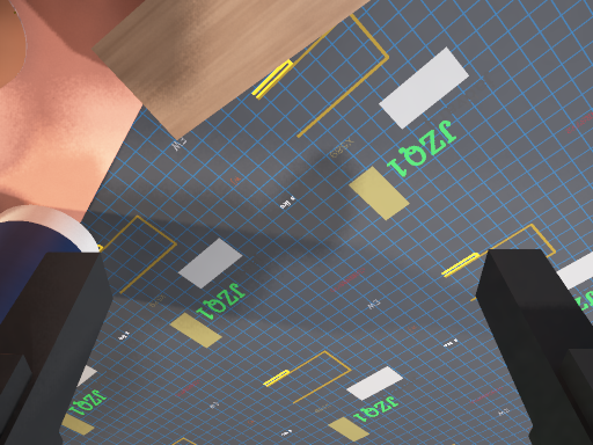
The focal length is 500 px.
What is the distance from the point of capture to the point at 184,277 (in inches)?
11.86

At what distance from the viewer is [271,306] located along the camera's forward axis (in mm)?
314

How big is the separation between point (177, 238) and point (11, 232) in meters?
0.083

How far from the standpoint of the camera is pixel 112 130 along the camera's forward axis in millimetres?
245

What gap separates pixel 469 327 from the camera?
322mm

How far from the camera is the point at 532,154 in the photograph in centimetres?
25.0

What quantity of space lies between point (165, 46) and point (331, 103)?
8.3 centimetres

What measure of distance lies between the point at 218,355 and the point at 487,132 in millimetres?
222

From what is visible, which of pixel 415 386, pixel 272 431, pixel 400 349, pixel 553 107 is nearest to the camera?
pixel 553 107

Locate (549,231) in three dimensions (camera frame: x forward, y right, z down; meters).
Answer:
(0.277, 0.140, 0.005)

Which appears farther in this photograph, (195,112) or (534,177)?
(534,177)

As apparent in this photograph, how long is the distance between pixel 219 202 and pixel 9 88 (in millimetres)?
112

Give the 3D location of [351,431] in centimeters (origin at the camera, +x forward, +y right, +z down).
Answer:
(39.2, 4.3, 16.4)

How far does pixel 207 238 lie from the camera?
0.284m

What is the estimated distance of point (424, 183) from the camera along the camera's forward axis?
26.0 cm

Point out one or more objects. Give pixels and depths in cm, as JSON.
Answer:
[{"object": "block", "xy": [210, 50], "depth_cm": 18.7}]

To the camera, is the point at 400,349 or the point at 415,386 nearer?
the point at 400,349

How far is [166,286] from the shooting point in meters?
0.306
